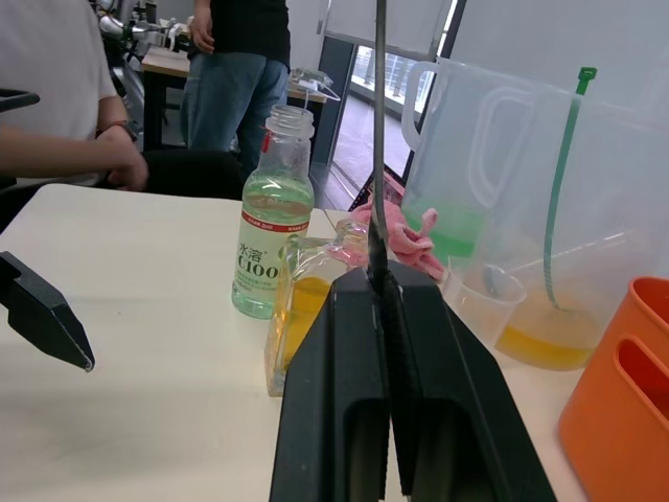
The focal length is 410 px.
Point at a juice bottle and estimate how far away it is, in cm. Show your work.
Position in the image: (277, 199)
Endpoints: (247, 314), (301, 110)
Size in the image = √((301 - 247)² + (314 - 110)²) = 211 px
True size ≈ 19.8 cm
Depth = focal length · true size / size in the image = 410 · 19.8 / 211 = 38.5 cm
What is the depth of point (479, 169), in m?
0.498
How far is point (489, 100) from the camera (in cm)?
47.1
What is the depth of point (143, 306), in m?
0.372
